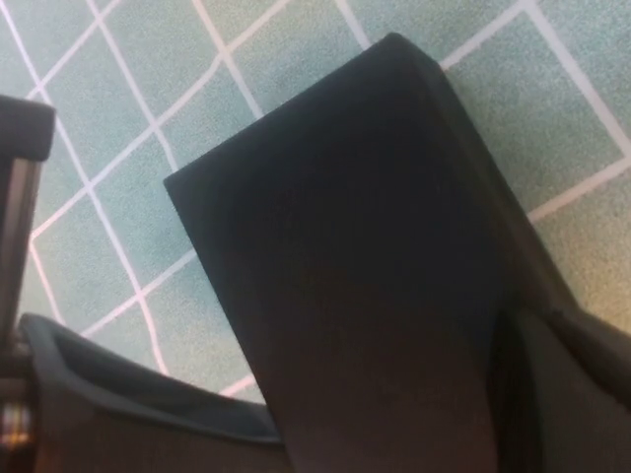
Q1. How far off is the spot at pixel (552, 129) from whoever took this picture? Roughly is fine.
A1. 160 millimeters

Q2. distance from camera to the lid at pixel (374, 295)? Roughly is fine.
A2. 134 millimeters

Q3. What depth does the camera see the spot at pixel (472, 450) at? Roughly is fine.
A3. 126 millimeters

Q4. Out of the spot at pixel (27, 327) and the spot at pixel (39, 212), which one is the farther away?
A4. The spot at pixel (39, 212)

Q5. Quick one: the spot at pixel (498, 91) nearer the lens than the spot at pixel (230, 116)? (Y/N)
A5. Y

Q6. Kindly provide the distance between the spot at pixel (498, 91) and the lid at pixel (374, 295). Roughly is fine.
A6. 72 millimeters

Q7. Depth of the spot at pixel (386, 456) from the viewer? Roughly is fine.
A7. 134 millimeters

